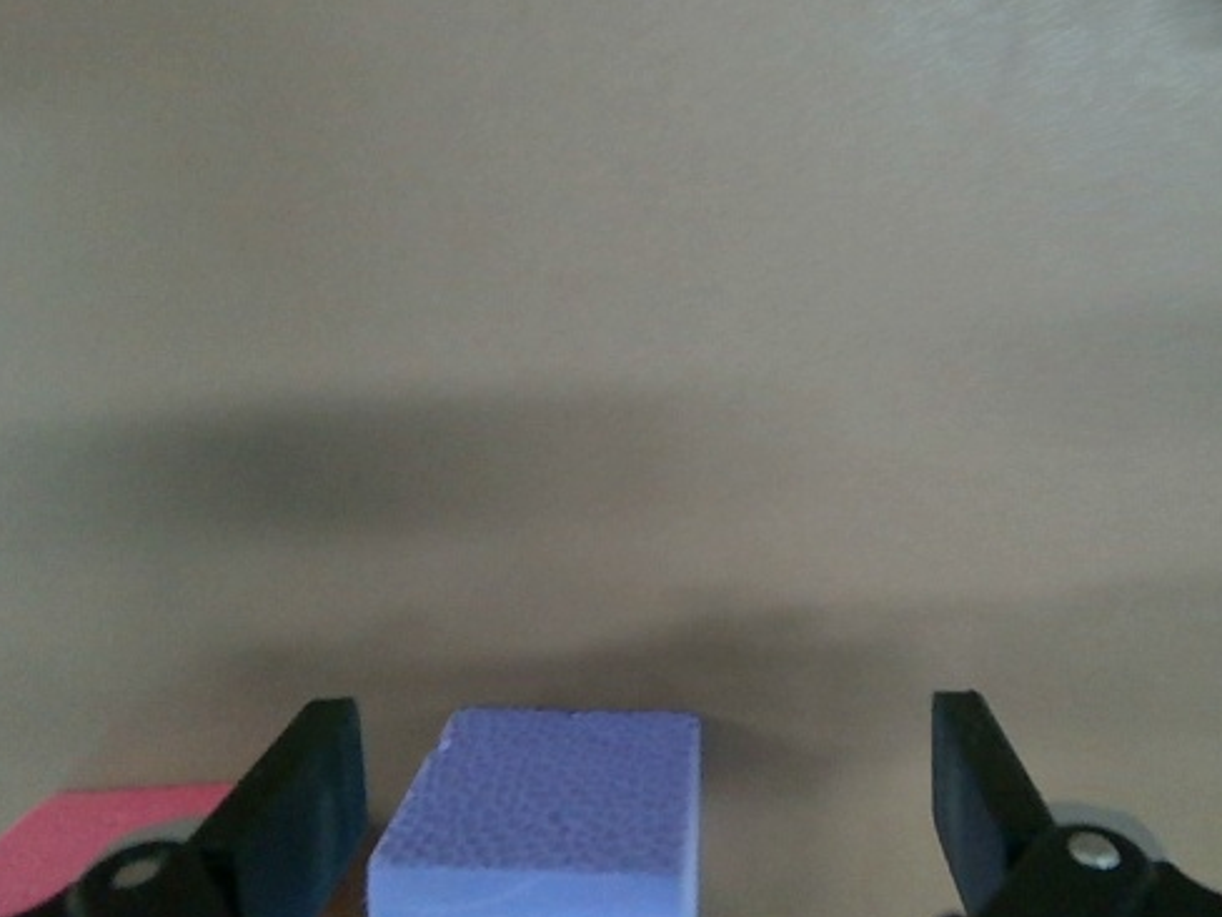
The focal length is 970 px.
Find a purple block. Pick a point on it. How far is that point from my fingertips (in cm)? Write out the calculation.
Where the fingertips would meet: pixel (651, 707), depth ≈ 16.4 cm
Purple block: pixel (544, 828), depth ≈ 19.1 cm
Forward = object depth - fingertip depth = 19.1 - 16.4 = 2.7 cm
Right of the fingertips ≈ -2.3 cm
Down from the fingertips ≈ 3.4 cm
Straight-line distance = √(forward² + right² + down²) = √(2.7² + (-2.3)² + 3.4²) = 4.9 cm
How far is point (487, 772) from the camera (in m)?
0.208
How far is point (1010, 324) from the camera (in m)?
0.213
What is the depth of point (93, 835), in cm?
21.9
